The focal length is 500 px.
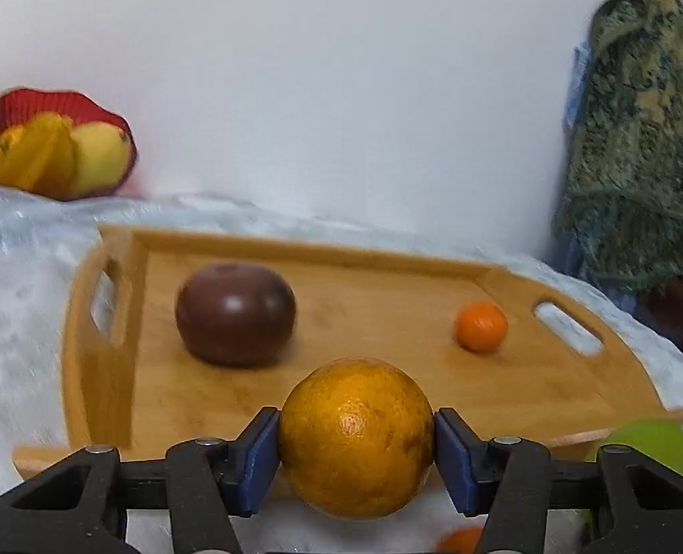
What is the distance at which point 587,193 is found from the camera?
2.513 feet

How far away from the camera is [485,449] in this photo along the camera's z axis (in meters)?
0.110

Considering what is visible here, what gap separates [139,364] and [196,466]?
0.567ft

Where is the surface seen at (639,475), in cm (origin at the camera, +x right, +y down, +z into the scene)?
(5.9, 3.9, 8.1)

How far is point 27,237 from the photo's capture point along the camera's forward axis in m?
0.363

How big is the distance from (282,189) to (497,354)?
488 millimetres

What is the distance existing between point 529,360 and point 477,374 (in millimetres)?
59

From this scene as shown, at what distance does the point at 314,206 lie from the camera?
30.30 inches

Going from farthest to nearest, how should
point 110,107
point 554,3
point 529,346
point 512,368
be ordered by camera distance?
point 554,3
point 110,107
point 529,346
point 512,368

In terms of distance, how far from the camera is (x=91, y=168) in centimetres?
47.3

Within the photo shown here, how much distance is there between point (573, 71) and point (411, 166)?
0.359 m

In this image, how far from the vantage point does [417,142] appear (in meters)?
0.770

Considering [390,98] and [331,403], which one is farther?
[390,98]

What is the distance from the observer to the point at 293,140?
723 millimetres

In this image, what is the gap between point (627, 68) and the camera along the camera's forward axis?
29.07 inches

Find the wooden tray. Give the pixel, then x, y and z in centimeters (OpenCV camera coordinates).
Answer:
(378, 290), at (3.0, 1.1, 40.6)

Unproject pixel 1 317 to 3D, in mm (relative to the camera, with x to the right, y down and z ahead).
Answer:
(-212, 23, 260)

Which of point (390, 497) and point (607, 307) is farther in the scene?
point (607, 307)

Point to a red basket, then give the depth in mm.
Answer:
[48, 102], 547 mm
